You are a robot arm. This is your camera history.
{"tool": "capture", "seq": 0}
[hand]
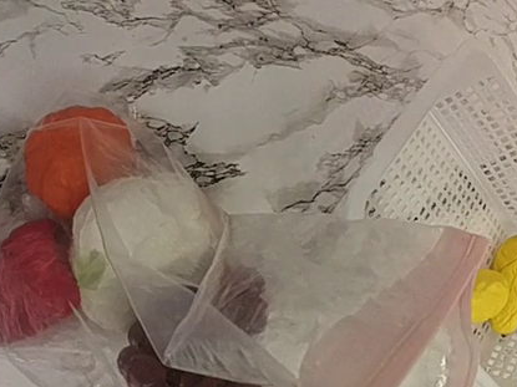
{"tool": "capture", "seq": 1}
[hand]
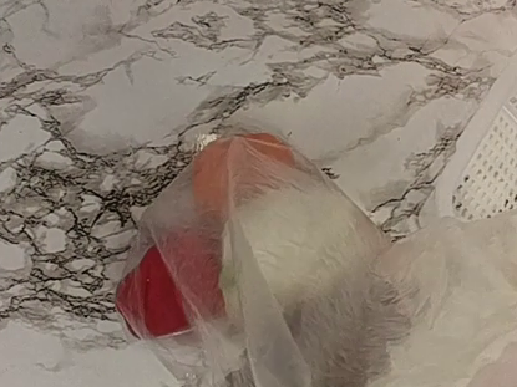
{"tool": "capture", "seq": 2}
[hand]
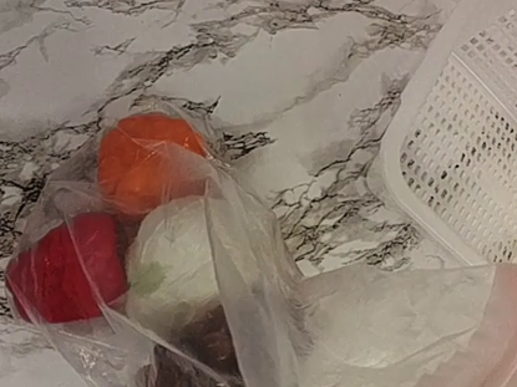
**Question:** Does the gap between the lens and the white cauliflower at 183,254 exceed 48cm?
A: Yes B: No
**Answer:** B

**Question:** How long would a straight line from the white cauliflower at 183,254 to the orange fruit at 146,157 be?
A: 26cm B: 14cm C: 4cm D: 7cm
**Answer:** D

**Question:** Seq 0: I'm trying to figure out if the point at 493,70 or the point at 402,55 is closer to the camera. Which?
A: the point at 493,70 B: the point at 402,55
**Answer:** A

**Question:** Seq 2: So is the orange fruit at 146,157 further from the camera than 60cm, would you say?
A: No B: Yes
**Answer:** A

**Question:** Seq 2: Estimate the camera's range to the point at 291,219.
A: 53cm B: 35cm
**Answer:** B

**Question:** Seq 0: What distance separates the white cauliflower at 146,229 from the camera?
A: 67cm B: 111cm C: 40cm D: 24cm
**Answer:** D

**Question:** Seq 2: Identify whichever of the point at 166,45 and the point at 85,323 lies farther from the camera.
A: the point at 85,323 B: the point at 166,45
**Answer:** B

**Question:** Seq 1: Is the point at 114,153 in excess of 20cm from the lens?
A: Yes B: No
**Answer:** A

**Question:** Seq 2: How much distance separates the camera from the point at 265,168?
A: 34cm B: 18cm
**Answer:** A

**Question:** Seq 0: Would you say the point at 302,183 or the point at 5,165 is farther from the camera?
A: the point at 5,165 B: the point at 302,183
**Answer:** B

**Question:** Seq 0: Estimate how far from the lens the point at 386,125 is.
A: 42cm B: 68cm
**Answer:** A

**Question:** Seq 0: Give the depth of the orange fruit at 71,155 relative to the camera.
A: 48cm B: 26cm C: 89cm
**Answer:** B

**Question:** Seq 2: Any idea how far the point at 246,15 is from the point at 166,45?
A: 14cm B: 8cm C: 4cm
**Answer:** B

